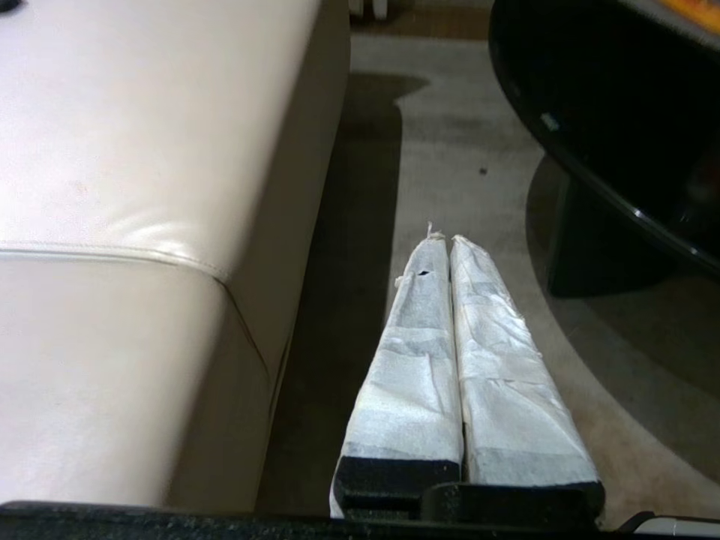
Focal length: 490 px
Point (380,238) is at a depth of 982 millimetres.
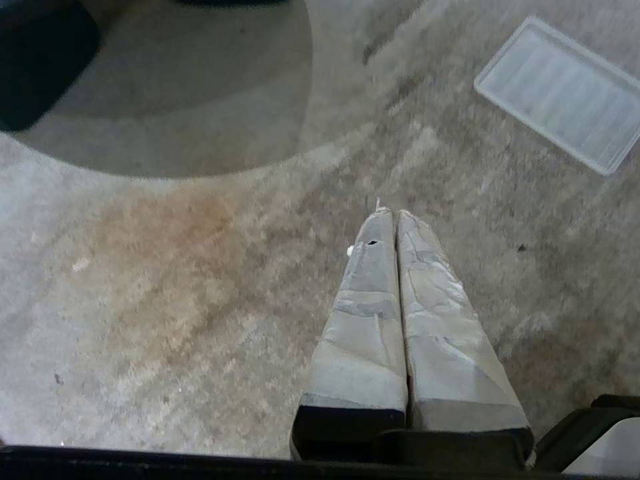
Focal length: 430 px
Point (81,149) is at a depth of 761 millimetres.
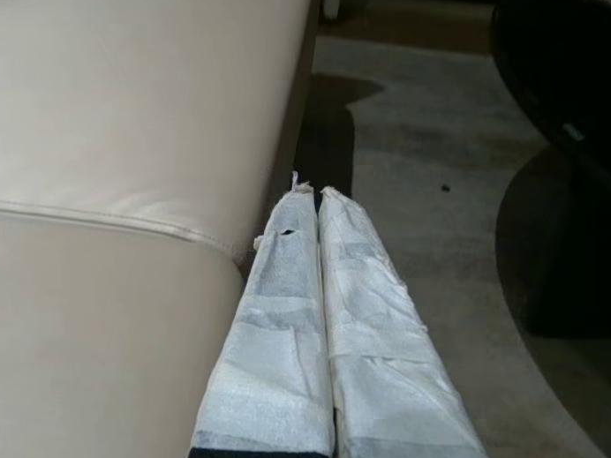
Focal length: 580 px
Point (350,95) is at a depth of 1415 millimetres.
